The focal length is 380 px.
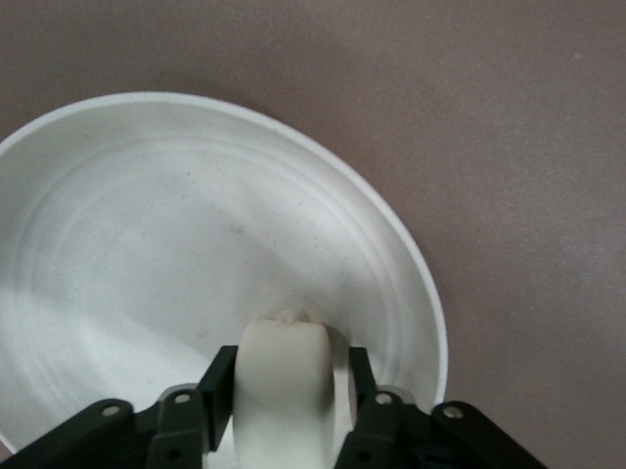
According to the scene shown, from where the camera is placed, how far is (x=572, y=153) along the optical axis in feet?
0.429

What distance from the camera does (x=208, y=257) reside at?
153mm

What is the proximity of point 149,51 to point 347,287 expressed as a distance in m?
0.114

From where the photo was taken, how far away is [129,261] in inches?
6.21

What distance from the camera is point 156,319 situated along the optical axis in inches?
6.50

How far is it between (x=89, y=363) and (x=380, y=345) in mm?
134

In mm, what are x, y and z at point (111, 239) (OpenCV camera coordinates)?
(-84, 0, 155)

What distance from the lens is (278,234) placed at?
0.147 m

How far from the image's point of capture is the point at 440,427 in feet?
0.339

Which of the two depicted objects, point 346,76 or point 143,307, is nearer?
point 346,76

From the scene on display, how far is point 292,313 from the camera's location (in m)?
0.157

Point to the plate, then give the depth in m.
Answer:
[147,245], 0.155 m

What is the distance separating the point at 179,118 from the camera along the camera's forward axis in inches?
4.87

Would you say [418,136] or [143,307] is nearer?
[418,136]

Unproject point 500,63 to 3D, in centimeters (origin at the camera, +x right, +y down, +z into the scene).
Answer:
(6.1, -5.8, 12.5)

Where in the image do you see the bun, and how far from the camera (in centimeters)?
(284, 392), 13.4 centimeters

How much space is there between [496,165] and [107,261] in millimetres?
158

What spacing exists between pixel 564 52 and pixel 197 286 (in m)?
0.158

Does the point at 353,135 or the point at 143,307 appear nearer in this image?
the point at 353,135
